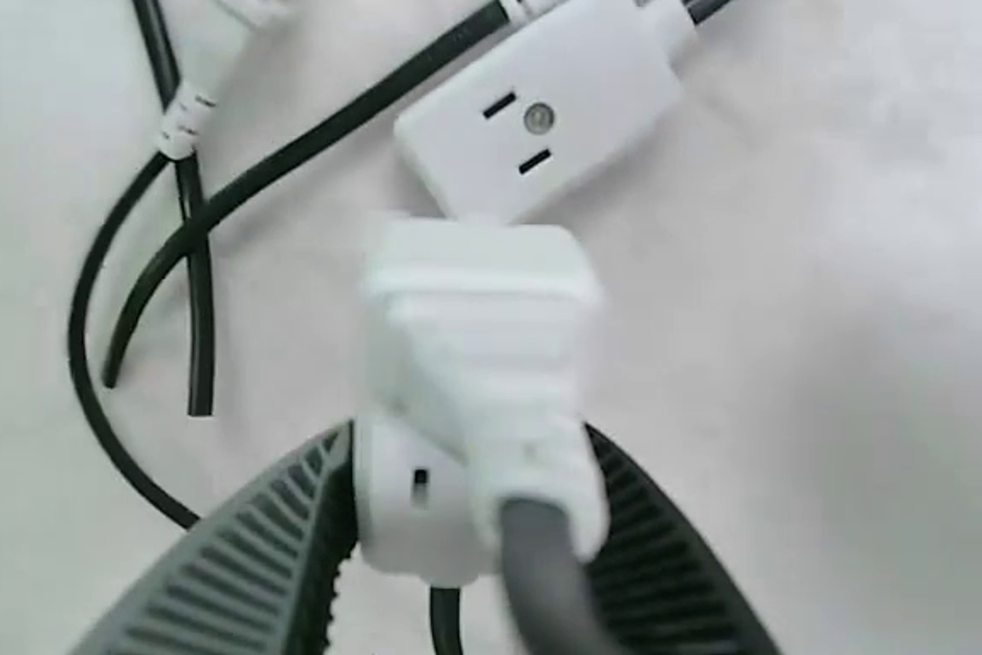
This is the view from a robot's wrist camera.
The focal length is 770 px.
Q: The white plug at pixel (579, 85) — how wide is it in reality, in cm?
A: Best guess: 2.9cm.
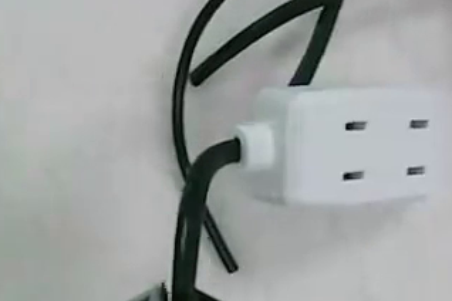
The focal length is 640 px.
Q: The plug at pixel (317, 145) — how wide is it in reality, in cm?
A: Best guess: 2.8cm.
